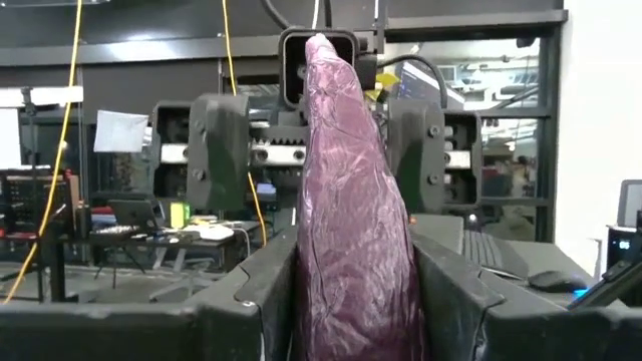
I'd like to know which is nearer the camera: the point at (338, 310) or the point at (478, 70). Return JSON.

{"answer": "point at (338, 310)"}

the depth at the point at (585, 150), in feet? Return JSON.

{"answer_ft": 8.4}

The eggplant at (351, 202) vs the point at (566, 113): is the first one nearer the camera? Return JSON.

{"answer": true}

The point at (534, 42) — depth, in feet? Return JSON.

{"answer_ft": 9.4}

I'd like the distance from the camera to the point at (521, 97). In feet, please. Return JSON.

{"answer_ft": 9.8}

